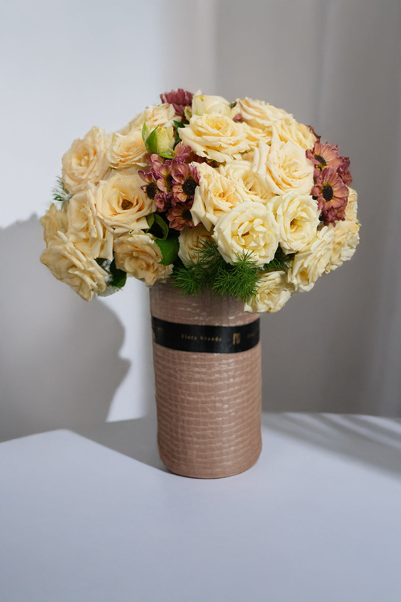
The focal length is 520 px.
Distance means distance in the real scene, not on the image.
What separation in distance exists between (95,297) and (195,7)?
766 millimetres

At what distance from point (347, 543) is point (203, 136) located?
579 millimetres

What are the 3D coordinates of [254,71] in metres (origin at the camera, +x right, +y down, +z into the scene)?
(0.14, -0.59, 1.34)

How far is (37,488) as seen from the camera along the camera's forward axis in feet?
2.77

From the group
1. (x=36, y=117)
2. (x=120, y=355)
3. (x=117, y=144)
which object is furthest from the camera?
(x=120, y=355)

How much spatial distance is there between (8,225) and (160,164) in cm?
62

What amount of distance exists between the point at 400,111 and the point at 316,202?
688 millimetres

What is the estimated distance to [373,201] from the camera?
129 centimetres

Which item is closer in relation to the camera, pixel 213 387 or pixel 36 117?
pixel 213 387

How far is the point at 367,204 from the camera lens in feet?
4.28

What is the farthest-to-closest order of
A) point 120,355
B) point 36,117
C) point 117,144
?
point 120,355 > point 36,117 > point 117,144

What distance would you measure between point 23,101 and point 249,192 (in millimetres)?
714

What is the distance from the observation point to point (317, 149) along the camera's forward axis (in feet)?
2.46

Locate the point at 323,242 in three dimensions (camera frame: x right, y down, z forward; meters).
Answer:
(0.17, -0.08, 0.70)

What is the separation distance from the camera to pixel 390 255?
1.27 m

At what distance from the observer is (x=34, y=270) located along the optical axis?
1240 millimetres

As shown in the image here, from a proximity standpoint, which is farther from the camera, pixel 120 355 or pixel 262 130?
pixel 120 355

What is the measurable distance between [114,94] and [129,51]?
0.11m

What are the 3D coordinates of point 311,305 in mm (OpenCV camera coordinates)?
(307, 13, 1434)

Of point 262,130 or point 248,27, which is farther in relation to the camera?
point 248,27

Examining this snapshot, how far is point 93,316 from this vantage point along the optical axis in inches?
52.4

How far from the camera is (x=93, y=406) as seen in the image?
138 cm

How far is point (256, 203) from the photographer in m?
0.65
